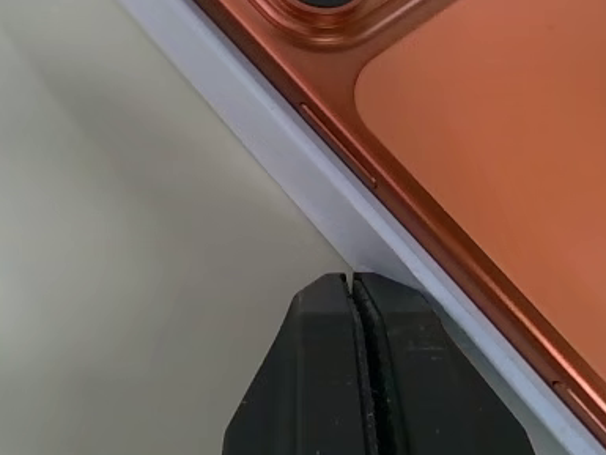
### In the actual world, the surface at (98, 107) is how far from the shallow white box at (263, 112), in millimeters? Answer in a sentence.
The vector from the surface at (98, 107) to the shallow white box at (263, 112) has a length of 33 millimetres.

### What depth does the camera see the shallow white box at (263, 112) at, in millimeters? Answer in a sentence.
The z-distance from the camera to the shallow white box at (263, 112) is 95 millimetres.

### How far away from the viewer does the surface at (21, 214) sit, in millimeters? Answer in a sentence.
The photo places the surface at (21, 214) at a depth of 100 millimetres.

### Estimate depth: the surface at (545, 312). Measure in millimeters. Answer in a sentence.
In this image, the depth of the surface at (545, 312) is roughly 86 millimetres.

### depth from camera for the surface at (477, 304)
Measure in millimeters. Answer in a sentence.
From where the picture was taken, the surface at (477, 304) is about 88 millimetres away.

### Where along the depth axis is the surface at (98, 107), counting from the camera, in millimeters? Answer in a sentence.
The distance between the lens and the surface at (98, 107) is 108 millimetres.

